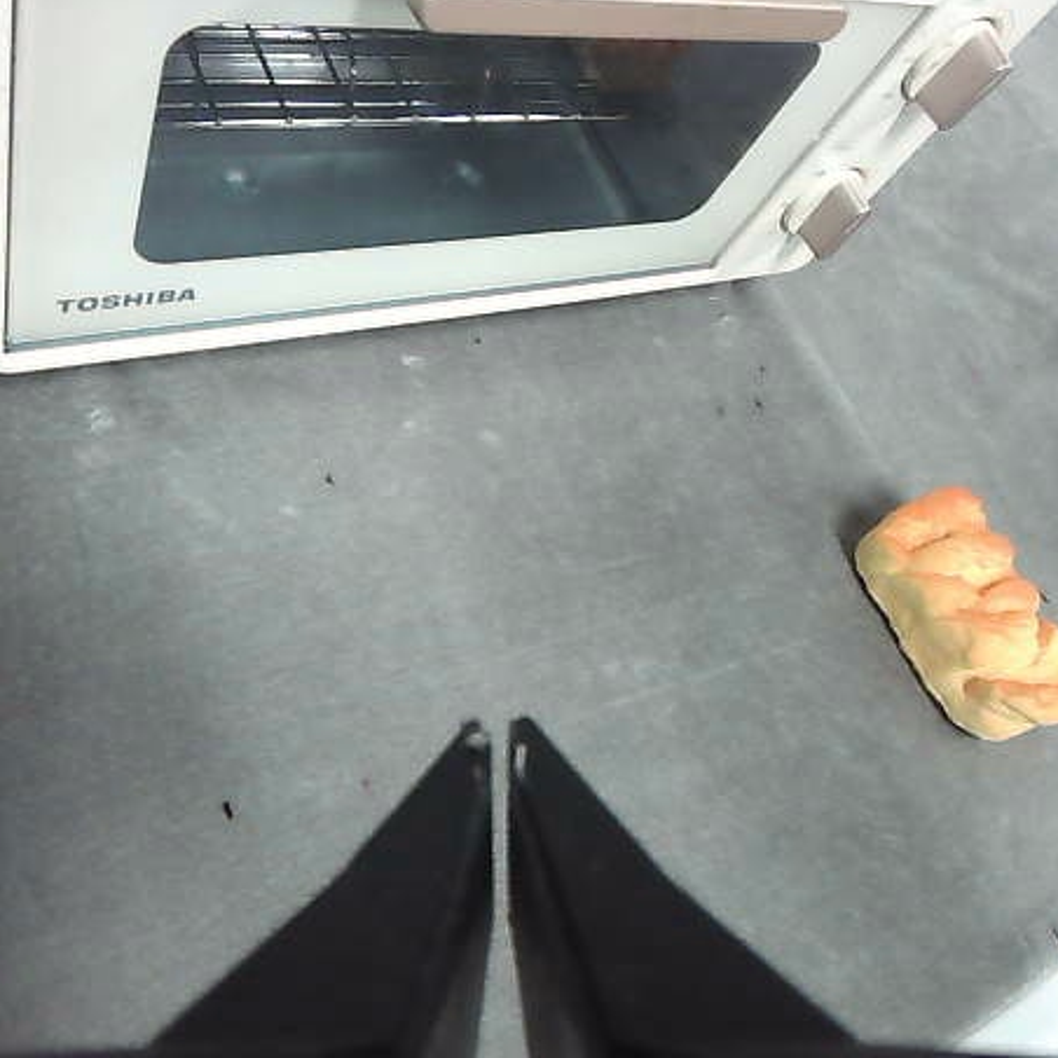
The physical width of the bread @ 1002,672 comes out to 6cm.
In real life, the bread @ 1002,672 is about 10cm long.
Along the camera's viewing axis, the bread @ 1002,672 is 42cm out.
